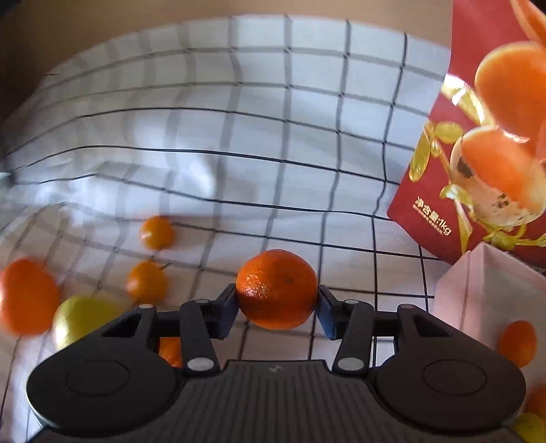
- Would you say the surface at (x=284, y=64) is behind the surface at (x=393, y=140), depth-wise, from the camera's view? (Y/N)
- N
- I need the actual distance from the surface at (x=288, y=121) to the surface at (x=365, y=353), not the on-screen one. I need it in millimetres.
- I'd say 193 millimeters.
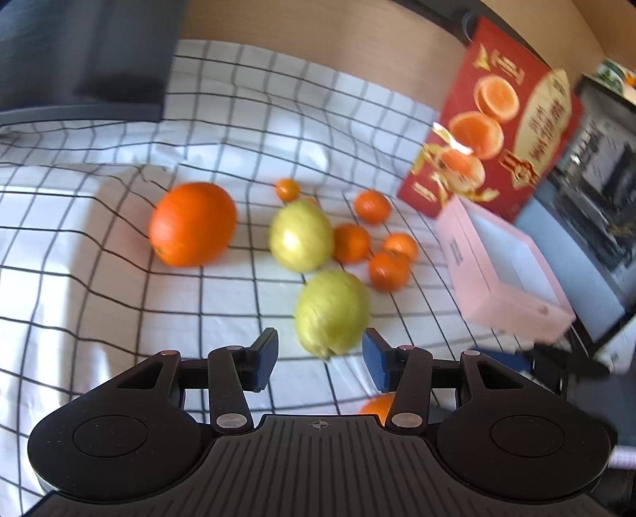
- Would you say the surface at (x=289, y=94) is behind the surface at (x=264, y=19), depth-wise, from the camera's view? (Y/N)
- Y
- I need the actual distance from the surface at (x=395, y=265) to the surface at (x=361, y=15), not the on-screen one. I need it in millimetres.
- I'd say 351 millimeters.
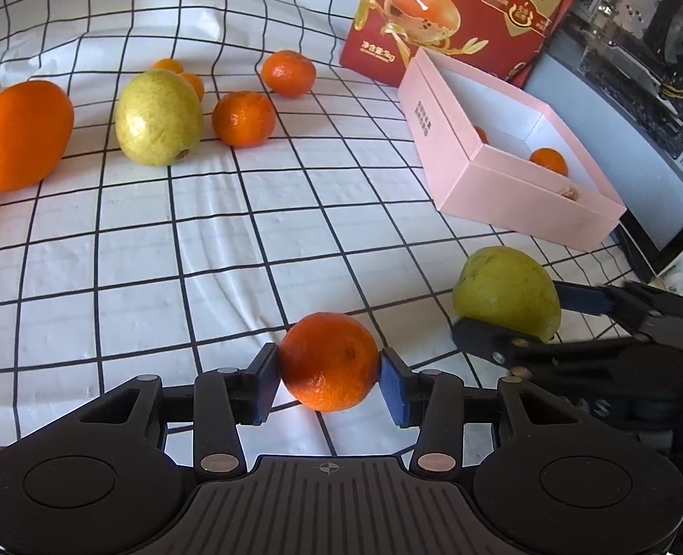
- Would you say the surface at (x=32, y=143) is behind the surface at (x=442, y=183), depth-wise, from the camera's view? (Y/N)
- N
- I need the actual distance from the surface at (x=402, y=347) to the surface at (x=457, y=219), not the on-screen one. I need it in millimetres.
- I'd say 131 millimeters.
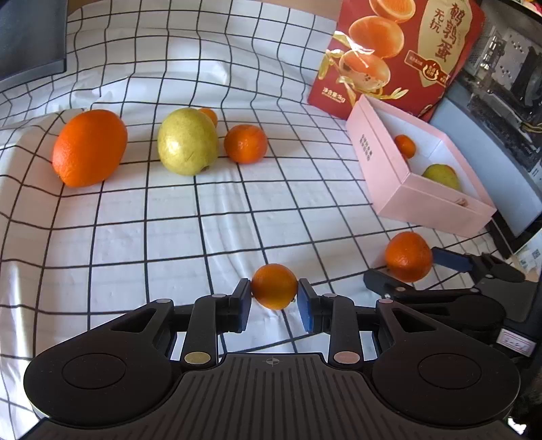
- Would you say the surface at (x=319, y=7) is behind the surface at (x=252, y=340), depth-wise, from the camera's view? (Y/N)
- Y
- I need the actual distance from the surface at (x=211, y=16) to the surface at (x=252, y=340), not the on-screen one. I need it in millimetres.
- I'd say 428 millimeters.
